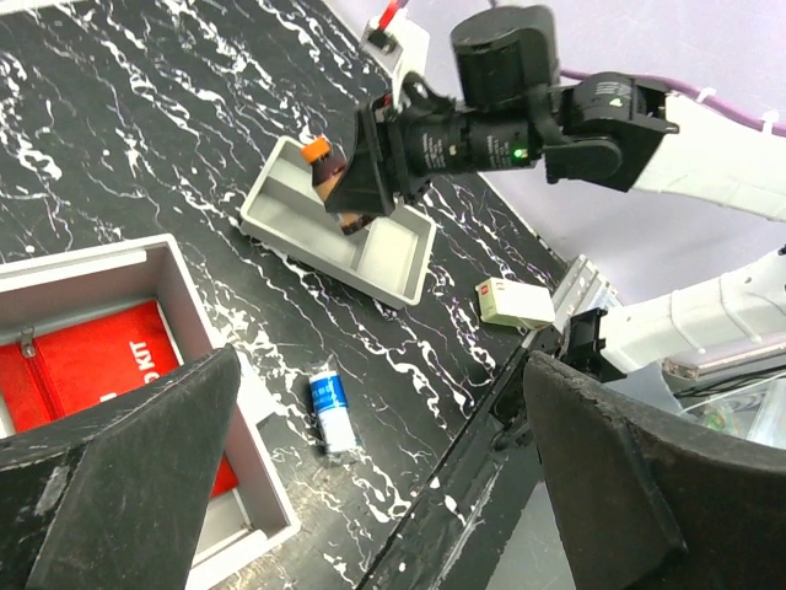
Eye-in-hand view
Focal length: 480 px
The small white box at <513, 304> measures 0.062 meters across.
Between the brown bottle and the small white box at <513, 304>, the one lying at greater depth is the small white box.
